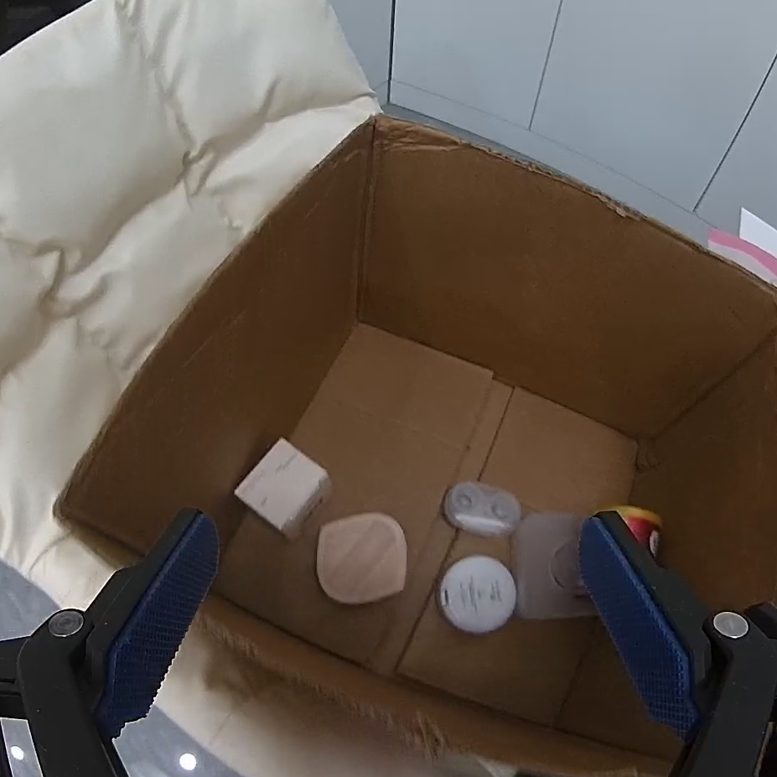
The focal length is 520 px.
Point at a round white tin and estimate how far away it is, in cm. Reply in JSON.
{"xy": [478, 597], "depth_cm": 33.9}
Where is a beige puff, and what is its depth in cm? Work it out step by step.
Position in the image: (360, 556)
Edges: (315, 559), (406, 559)
Size in the image = 406 - 315 = 91 px
Real size ≈ 6.4 cm
Depth = focal length × real size / size in the image = 520 × 6.4 / 91 = 36.6 cm
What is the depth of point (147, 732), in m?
0.60
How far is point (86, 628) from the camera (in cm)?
6.6
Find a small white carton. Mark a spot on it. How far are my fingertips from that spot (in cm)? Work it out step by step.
Where the fingertips would meet: at (395, 513), depth ≈ 13.1 cm
Small white carton: at (283, 485), depth ≈ 33.2 cm
Ahead = object depth - fingertip depth = 33.2 - 13.1 = 20.1 cm
Right of the fingertips ≈ -7.5 cm
Down from the fingertips ≈ 3.6 cm
Distance = √(ahead² + right² + down²) = √(20.1² + (-7.5)² + 3.6²) = 21.8 cm
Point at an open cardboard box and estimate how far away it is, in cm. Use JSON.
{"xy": [568, 249], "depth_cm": 30.5}
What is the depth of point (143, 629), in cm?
7.3
